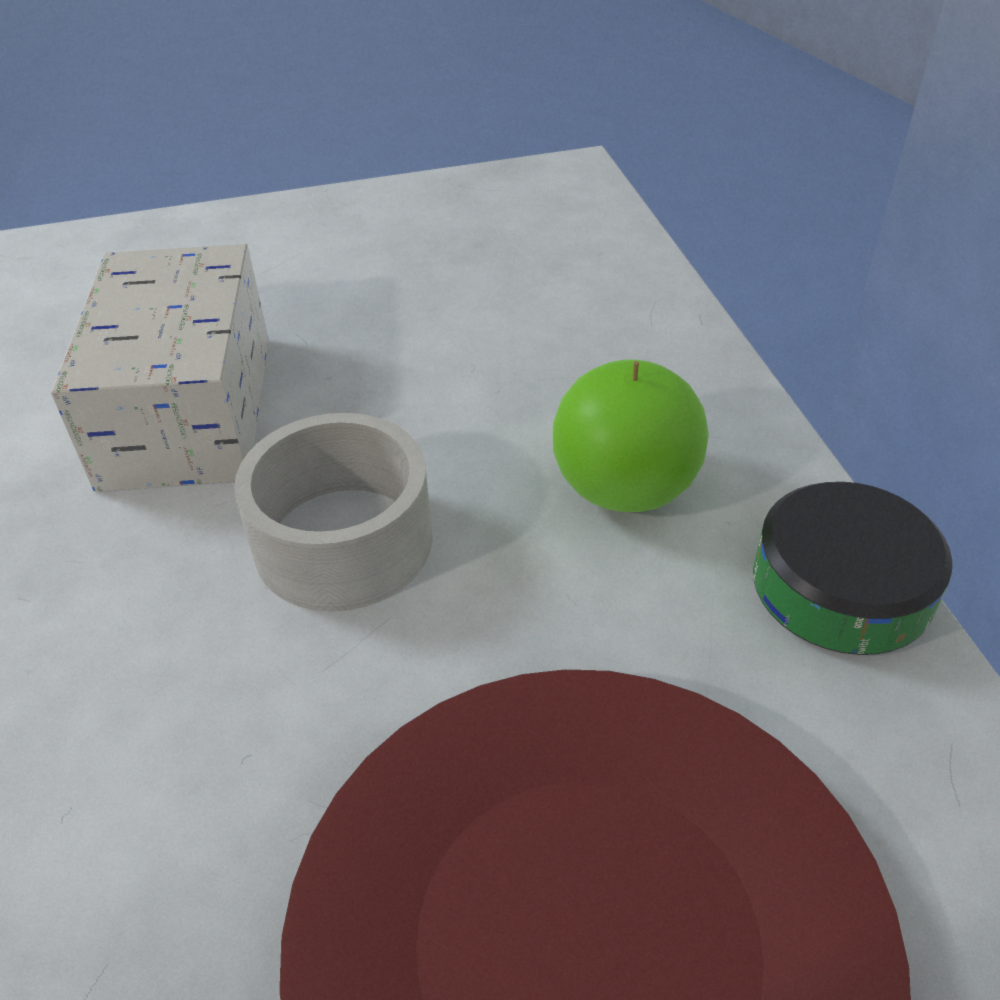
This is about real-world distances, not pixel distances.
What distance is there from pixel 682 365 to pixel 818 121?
261.5cm

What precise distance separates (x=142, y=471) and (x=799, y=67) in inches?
124.75

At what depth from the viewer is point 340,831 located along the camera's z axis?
38.2 centimetres

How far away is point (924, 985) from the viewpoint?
352 mm

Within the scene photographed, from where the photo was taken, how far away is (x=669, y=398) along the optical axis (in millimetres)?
478

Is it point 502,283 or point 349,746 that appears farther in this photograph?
point 502,283

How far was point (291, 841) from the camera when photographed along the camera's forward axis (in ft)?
1.299

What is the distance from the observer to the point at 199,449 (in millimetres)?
525

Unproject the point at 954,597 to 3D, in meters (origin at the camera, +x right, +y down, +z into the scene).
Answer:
(0.445, 0.095, 0.973)

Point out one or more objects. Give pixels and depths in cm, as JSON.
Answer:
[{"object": "can", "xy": [851, 567], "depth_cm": 44.5}, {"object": "box", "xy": [165, 368], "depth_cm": 50.3}]

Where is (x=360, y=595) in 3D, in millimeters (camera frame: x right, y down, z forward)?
(-67, 46, 474)

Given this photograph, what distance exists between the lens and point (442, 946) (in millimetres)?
362

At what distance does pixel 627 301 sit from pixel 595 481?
0.712ft

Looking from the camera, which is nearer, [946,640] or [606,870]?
[606,870]

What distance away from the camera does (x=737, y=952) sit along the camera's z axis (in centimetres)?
35.8

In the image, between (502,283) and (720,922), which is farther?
(502,283)

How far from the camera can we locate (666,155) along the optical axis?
9.019 ft

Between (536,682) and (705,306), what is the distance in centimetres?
32.8
